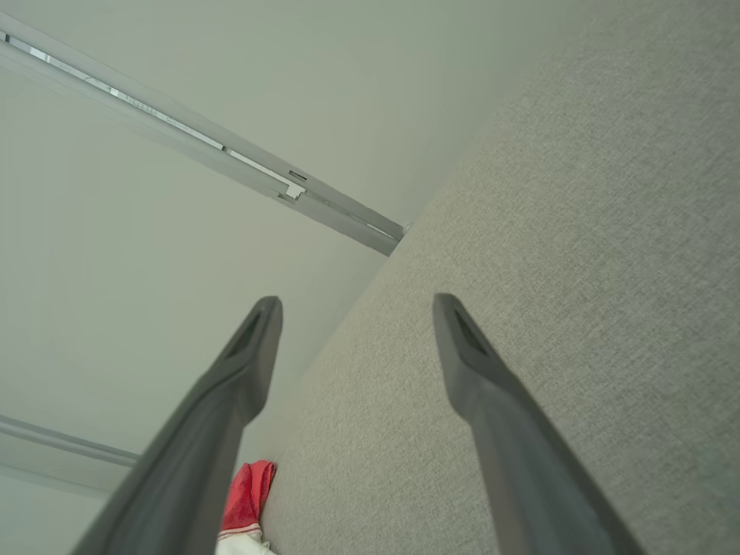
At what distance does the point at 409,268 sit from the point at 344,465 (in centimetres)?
19.8

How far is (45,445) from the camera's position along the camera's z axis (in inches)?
37.81

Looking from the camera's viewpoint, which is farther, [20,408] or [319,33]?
[20,408]

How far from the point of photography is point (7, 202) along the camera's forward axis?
674 millimetres

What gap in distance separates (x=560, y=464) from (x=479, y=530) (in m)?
0.17

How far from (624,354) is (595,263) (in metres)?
0.05

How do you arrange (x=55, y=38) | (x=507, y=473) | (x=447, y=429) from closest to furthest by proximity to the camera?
(x=507, y=473)
(x=447, y=429)
(x=55, y=38)

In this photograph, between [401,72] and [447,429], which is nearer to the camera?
[447,429]

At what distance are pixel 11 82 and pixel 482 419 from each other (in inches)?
34.80

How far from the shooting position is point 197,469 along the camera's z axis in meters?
0.06

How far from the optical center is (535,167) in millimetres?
289

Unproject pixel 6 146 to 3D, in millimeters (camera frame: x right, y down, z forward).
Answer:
(-664, -241, 625)

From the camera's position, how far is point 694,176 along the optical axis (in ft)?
0.60

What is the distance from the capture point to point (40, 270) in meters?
0.75

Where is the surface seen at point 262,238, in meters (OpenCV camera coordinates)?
(-0.223, -0.080, 0.772)

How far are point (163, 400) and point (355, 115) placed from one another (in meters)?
0.87

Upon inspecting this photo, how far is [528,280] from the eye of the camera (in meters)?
0.24

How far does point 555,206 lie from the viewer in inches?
9.93

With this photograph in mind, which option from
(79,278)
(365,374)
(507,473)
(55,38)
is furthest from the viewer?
(79,278)

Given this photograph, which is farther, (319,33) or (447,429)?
(319,33)

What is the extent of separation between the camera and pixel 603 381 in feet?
0.59

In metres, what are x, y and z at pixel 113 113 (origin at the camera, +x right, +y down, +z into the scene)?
(-0.448, -0.287, 0.622)

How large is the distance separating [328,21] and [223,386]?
678 millimetres
